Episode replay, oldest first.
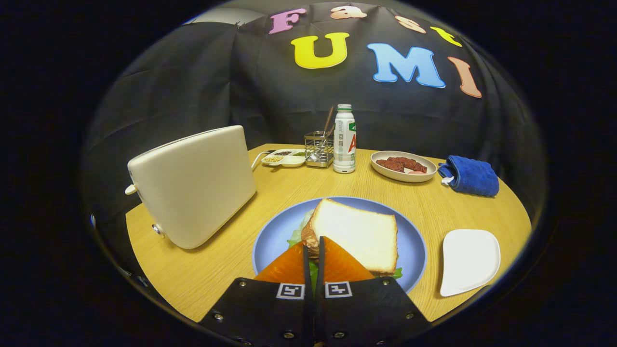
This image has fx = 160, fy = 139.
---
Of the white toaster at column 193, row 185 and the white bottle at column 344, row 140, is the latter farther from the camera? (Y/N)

Y

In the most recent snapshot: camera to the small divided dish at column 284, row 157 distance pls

51.0 cm

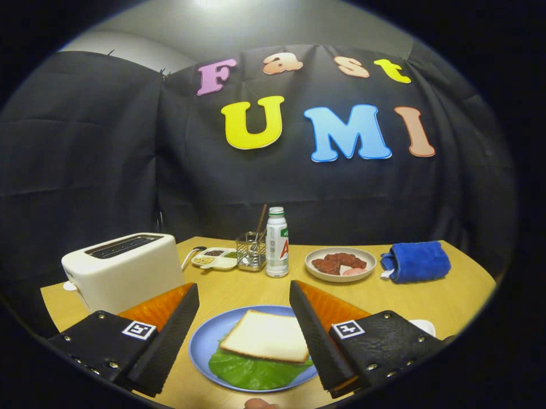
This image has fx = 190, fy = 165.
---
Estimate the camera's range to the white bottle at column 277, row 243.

44.8 cm

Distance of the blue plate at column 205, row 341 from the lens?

18.7 cm

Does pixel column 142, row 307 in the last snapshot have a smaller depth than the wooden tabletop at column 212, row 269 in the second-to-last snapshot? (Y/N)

Y

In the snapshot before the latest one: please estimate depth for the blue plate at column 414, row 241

15.7 cm

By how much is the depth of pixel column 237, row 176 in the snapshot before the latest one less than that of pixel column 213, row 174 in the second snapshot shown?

61.7 cm

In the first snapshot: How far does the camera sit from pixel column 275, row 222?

20.1 cm

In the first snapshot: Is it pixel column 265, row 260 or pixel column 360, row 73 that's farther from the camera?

pixel column 360, row 73

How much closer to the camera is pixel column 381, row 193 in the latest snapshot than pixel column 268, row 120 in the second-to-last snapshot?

12.6 cm

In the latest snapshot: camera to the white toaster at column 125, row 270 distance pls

17.9 cm

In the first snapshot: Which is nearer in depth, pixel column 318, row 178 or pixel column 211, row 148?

pixel column 211, row 148

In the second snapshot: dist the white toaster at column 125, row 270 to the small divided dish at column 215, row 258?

36.7 cm

